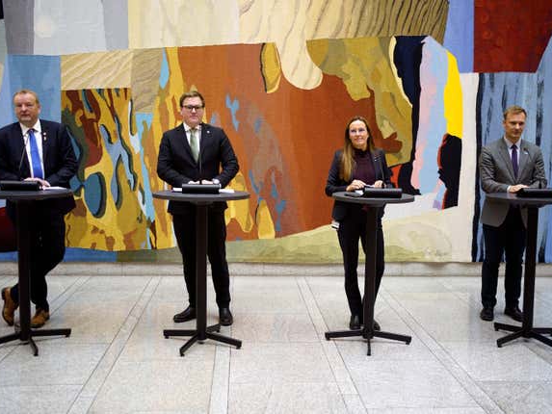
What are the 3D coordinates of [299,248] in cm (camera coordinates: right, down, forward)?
(23, 42, 582)

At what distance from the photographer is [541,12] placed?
5.59 m

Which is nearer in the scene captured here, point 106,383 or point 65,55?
point 106,383

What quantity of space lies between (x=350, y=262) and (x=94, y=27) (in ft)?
11.3

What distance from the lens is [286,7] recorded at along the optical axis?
5.54 m

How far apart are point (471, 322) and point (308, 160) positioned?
2.21 meters

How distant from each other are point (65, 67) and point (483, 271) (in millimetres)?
4234

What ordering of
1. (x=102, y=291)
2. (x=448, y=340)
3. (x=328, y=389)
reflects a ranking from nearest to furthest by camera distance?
(x=328, y=389)
(x=448, y=340)
(x=102, y=291)

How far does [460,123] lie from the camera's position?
224 inches

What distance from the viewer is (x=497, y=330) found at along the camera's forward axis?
413 cm

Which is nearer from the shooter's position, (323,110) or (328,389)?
(328,389)

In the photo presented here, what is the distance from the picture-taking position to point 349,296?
4125 millimetres

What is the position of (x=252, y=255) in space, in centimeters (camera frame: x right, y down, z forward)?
(-23, 49, 582)

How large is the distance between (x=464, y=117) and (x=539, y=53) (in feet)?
3.14

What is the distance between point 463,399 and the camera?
2964 mm

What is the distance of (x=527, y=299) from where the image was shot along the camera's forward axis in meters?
3.89

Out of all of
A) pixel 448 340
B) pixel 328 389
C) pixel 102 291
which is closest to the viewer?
pixel 328 389

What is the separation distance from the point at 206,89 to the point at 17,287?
8.41 ft

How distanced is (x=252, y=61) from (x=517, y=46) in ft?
8.47

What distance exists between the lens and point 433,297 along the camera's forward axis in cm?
510

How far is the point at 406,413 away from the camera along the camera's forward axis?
2.80 metres

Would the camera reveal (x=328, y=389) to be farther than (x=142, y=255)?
No

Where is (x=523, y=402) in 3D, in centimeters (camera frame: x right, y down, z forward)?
(126, 100, 293)
